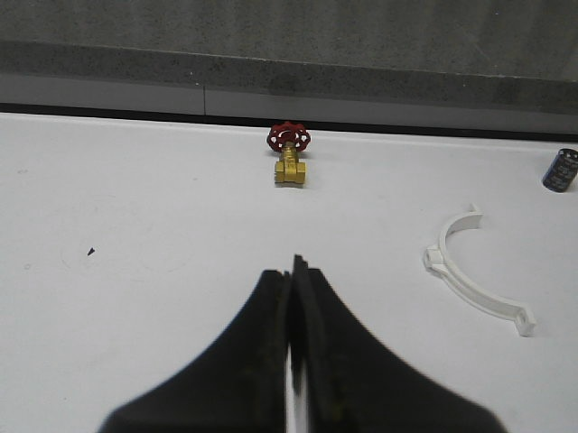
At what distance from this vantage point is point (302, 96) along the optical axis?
1.860 ft

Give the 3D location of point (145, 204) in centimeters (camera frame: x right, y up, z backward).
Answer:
(-15.0, -0.8, -46.2)

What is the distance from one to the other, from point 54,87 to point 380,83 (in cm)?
40.2

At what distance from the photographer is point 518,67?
572mm

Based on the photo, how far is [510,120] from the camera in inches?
23.77

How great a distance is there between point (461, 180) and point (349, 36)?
236mm

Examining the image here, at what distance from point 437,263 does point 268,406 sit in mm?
389

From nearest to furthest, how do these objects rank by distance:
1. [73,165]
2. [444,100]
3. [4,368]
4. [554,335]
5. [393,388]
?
[393,388] < [4,368] < [554,335] < [73,165] < [444,100]

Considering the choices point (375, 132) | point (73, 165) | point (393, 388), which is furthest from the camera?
point (375, 132)

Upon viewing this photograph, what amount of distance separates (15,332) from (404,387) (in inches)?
14.37

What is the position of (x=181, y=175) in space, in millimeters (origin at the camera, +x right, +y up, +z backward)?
(-122, 24, -503)

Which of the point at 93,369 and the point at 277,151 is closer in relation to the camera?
the point at 93,369

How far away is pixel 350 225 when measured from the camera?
467mm

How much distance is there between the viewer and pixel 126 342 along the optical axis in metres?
0.344

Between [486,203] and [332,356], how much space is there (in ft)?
1.606

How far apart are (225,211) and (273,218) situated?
51mm

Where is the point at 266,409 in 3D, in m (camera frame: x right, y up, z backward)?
(-0.003, -0.028, -0.059)

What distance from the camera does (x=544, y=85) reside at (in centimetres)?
56.0

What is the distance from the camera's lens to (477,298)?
1.304 feet

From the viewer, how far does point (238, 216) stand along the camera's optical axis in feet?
1.514

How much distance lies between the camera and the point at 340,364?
0.073 m

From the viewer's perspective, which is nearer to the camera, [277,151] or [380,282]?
[380,282]

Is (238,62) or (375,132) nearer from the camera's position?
(238,62)
